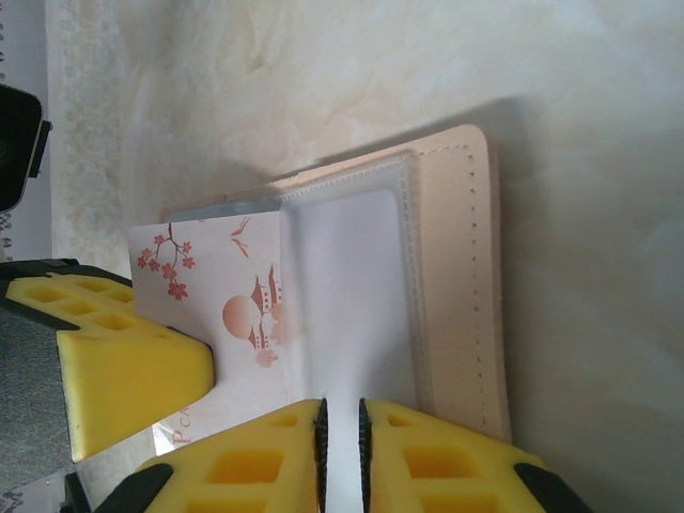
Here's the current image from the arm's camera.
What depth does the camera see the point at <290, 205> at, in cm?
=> 11.5cm
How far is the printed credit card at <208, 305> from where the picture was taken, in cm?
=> 12.9cm
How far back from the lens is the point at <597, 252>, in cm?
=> 6.7cm
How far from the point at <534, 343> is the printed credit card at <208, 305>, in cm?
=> 9.3cm
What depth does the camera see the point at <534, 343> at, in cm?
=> 7.5cm
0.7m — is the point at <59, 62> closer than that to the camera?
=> yes
